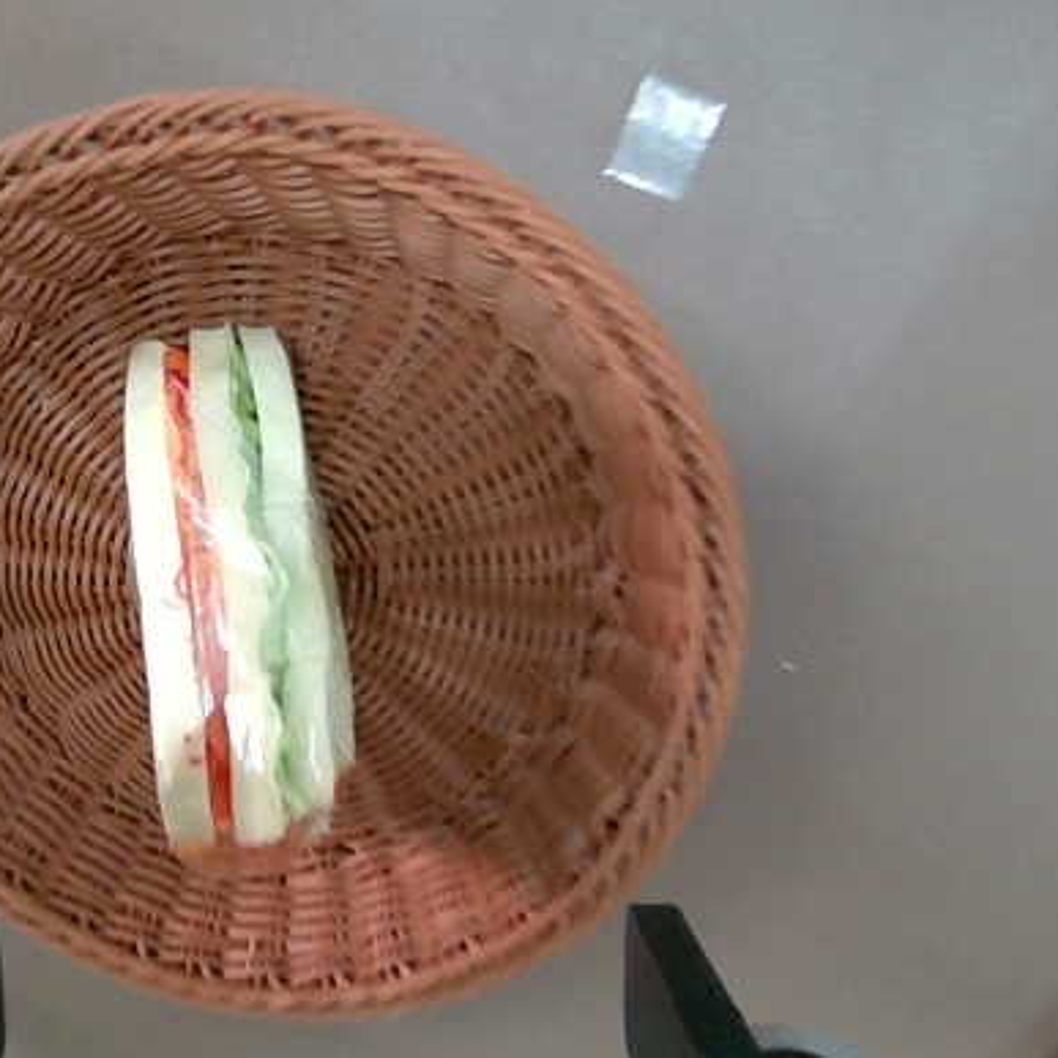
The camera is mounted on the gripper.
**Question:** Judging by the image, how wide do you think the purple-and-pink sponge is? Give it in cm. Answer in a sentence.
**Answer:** This image doesn't seem to have a purple-and-pink sponge in it.

